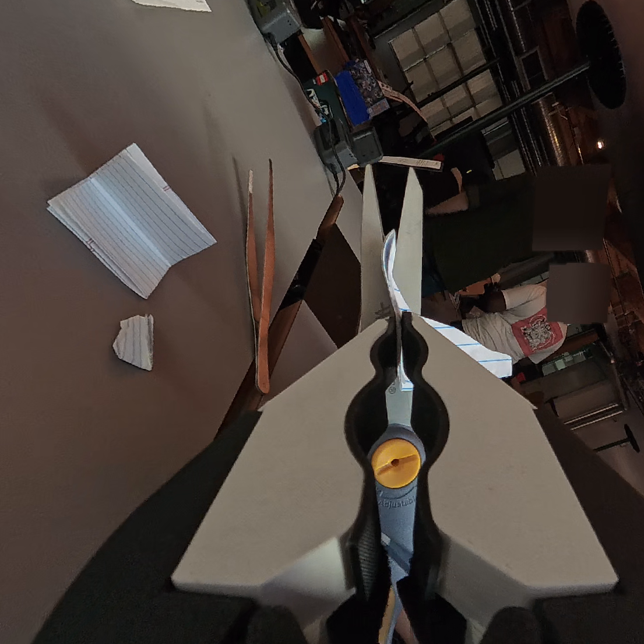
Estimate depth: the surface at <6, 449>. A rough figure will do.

20 centimetres

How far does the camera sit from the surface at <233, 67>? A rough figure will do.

62 centimetres

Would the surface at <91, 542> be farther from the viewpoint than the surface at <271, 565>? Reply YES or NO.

YES

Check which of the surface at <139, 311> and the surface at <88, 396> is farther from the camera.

the surface at <139, 311>

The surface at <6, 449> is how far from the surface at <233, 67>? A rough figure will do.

55 centimetres

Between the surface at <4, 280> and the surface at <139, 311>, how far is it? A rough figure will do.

7 centimetres

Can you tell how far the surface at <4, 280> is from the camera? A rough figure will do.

24 centimetres

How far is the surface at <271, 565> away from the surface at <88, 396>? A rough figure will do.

20 centimetres

